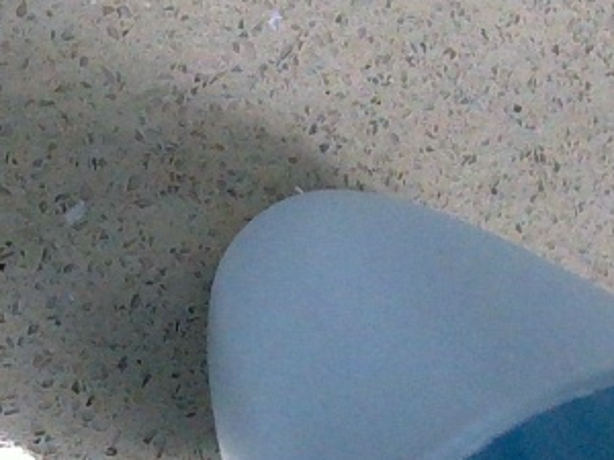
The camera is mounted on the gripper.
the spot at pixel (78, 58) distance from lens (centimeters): 17.2
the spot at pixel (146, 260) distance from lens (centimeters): 18.1
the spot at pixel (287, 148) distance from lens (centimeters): 20.0
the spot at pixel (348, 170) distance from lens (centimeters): 20.9
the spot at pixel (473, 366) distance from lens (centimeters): 9.3
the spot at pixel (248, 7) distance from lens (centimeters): 19.4
